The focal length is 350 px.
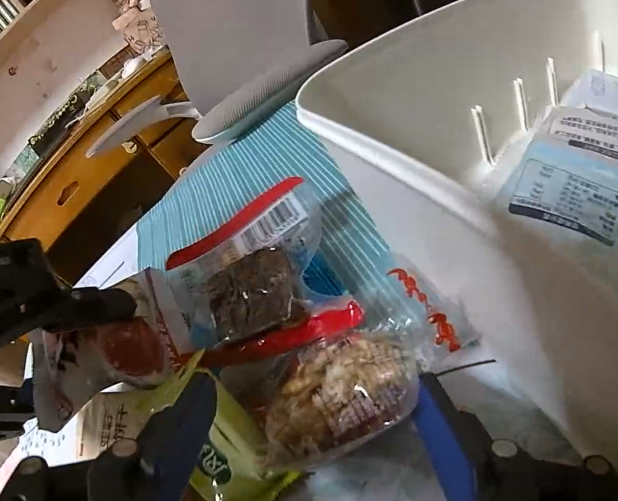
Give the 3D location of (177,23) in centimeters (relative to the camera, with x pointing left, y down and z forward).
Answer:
(29.2, -51.9, 62.8)

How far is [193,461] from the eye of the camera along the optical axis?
8.3 centimetres

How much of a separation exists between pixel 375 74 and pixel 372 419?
0.12 metres

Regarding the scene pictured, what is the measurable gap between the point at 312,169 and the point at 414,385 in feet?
0.57

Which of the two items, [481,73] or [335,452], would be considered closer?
[335,452]

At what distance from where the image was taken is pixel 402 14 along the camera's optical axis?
0.58 m

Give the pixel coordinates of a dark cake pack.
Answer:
[255,292]

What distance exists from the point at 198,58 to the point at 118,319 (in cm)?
69.1

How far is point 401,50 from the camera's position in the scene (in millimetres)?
120

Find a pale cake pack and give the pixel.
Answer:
(347, 395)

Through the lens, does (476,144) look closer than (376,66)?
No

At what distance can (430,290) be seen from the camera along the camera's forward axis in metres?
0.14

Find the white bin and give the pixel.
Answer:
(427, 166)

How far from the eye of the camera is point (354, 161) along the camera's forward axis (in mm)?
91

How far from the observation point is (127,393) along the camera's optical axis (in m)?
0.17

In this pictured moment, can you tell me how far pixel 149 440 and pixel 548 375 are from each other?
0.10 metres

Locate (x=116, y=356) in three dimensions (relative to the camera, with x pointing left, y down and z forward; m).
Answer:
(0.098, 0.051, 0.152)

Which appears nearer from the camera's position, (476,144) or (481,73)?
(481,73)

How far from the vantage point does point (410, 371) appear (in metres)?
0.10

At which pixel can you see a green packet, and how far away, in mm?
(232, 464), 112 mm

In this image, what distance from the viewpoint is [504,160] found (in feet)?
0.54
